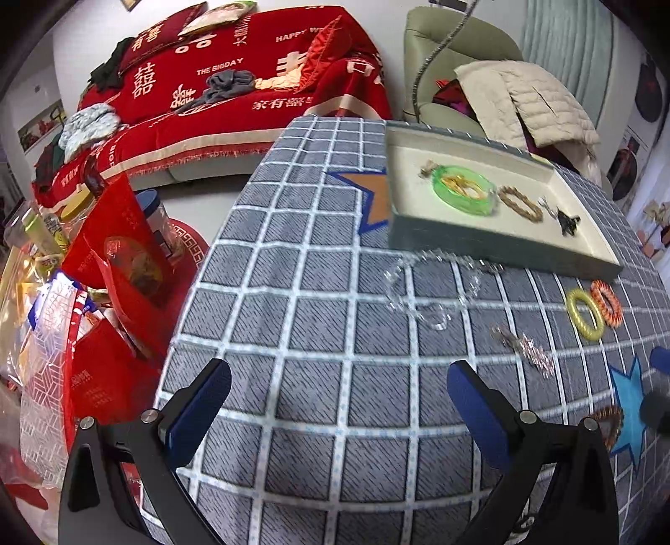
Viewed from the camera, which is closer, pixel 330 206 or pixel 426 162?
pixel 330 206

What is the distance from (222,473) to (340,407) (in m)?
0.079

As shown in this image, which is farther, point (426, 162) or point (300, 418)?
point (426, 162)

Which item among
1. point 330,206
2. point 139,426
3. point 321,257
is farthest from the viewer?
point 330,206

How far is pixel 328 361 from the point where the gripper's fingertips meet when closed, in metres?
0.020

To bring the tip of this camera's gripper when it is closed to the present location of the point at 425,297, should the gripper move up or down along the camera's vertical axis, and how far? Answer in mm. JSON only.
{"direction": "up", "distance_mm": 27}

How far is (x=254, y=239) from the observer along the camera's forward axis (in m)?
0.206

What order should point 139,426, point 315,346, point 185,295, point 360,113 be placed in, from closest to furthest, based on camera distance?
point 139,426 < point 315,346 < point 185,295 < point 360,113

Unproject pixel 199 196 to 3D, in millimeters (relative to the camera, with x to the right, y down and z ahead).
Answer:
(-741, -483, 1185)

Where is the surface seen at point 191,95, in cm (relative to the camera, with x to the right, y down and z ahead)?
(-88.7, -115.5, 105.1)

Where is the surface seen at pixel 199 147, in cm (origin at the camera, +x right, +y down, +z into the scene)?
(-59.7, -60.1, 87.8)

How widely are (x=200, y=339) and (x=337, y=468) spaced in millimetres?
117

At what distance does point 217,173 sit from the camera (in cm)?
104.1

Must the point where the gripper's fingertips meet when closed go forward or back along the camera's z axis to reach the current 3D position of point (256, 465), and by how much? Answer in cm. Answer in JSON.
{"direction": "back", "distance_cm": 2.1}

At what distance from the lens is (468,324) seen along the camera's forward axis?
0.527 ft

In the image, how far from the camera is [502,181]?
27.9 centimetres

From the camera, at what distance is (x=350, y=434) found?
0.122m

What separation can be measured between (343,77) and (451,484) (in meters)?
0.989

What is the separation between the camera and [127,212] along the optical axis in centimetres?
29.4

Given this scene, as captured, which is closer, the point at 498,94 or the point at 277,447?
the point at 277,447

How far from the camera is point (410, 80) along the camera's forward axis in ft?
2.839

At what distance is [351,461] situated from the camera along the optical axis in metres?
0.113

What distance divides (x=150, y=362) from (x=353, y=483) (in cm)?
26.9

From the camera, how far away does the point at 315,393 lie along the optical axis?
136 millimetres

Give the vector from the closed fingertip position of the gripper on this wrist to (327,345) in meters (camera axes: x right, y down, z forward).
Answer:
(-0.006, 0.001, 0.023)

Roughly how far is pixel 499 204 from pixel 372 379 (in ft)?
0.784

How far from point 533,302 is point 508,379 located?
0.251 ft
